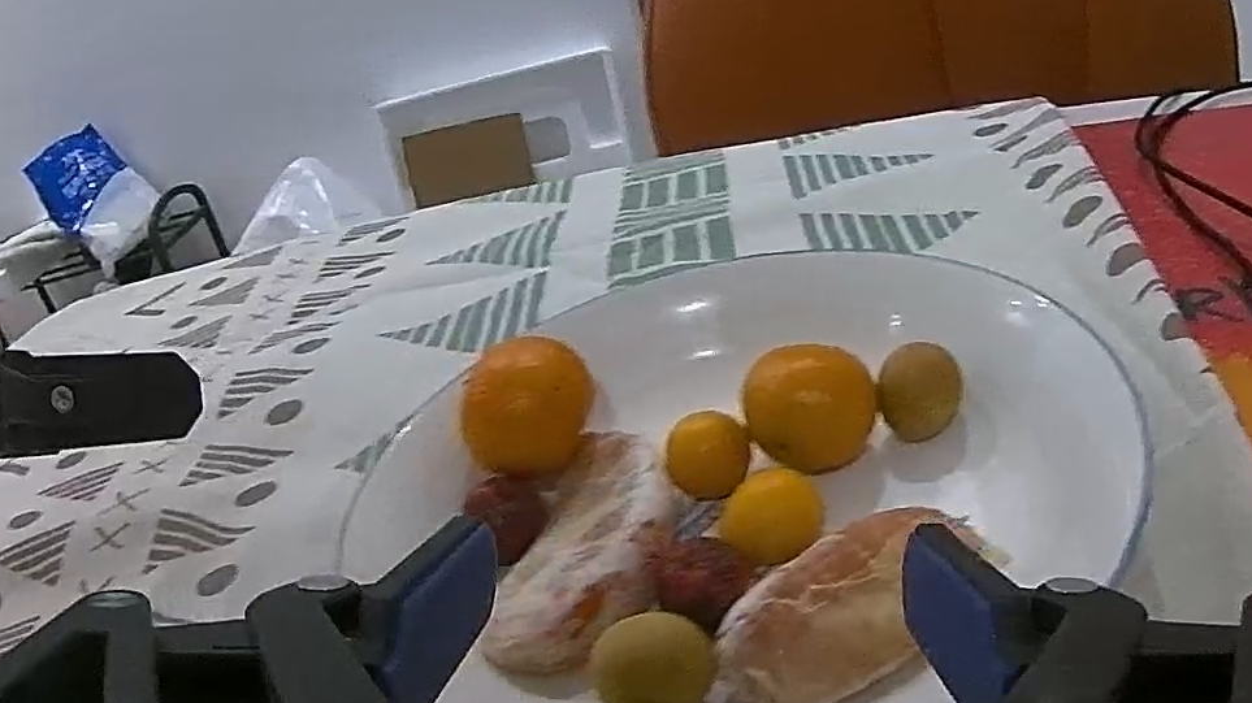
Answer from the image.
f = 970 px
viewer distance to the white plate seen at (1044, 459) = 24 cm
the smaller orange fruit seen at (705, 447) camera distance = 27 cm
